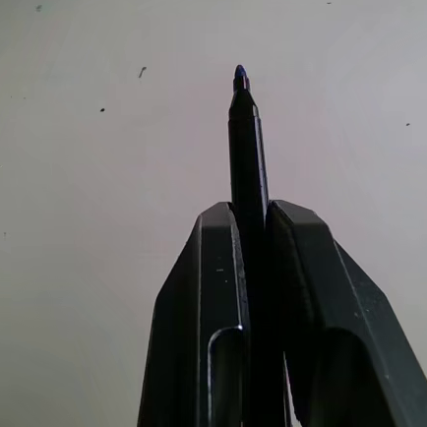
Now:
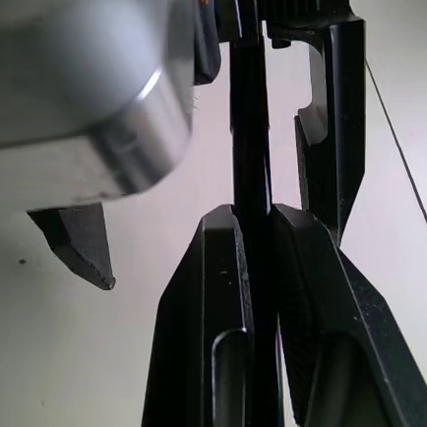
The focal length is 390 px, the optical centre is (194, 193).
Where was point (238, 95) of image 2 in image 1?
moved
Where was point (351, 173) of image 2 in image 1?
moved
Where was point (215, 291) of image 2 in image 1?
on the gripper
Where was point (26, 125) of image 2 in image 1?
out of view
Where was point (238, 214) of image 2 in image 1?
on the gripper
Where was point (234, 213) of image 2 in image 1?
on the gripper
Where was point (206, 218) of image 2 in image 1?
on the gripper
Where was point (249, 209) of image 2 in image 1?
on the gripper
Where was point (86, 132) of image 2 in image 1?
out of view
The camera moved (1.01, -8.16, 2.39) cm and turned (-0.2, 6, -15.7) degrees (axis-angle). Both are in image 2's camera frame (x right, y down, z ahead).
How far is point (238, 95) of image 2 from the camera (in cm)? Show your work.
Match in image 1: it moved, so can't triangulate
Estimated depth ≈ 10.0 cm
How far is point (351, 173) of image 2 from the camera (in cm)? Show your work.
Match in image 1: it moved, so can't triangulate
Estimated depth ≈ 10.3 cm
